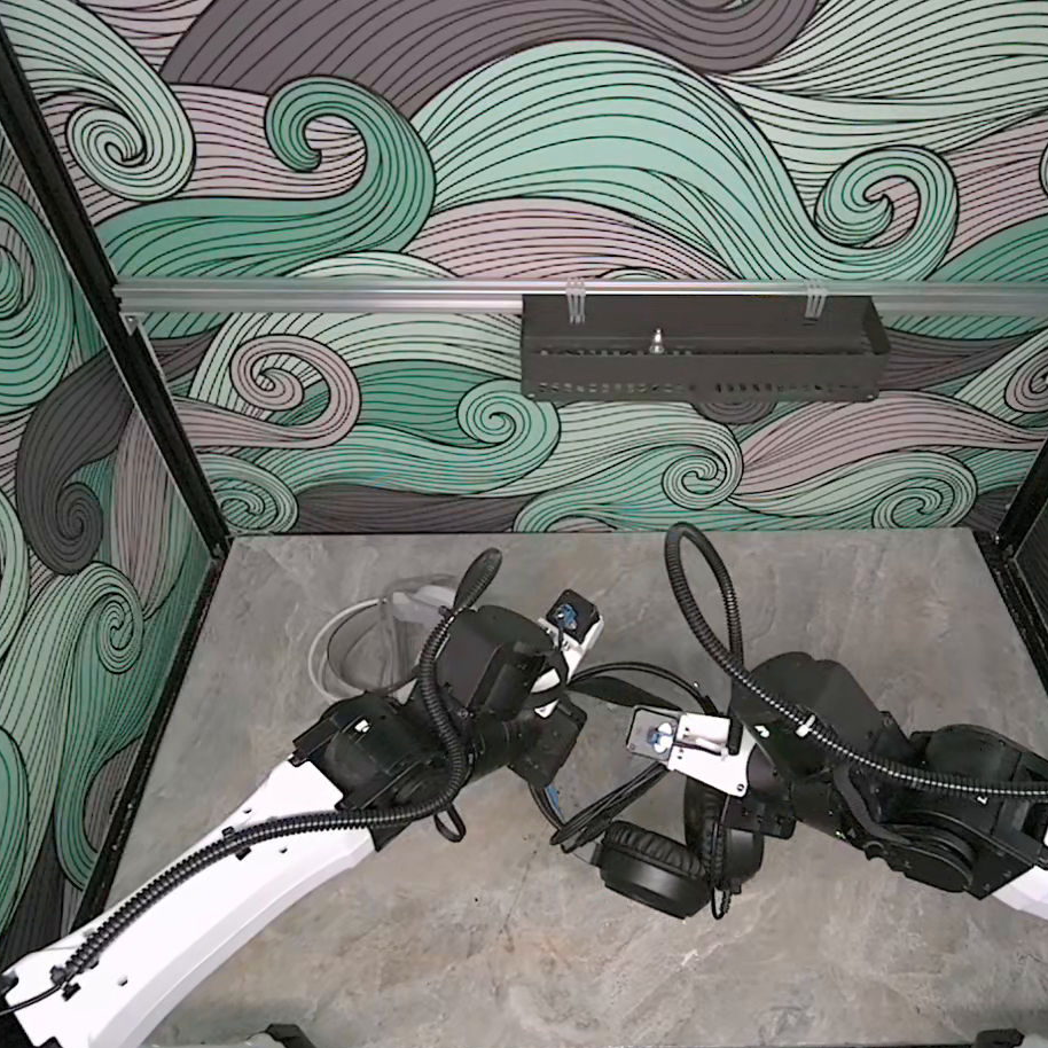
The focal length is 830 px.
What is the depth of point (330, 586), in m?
1.192
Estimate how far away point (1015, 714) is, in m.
1.050
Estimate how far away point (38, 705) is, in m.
0.877
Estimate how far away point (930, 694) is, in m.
1.074
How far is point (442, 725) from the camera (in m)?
0.524
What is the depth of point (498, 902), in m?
0.890
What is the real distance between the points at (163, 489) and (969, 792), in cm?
107.4
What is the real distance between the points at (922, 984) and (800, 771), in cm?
49.2
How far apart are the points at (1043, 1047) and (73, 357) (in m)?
1.153
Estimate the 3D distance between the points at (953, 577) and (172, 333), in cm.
111.0
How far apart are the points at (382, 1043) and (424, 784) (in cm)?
45.0
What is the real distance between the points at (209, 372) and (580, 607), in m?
0.718
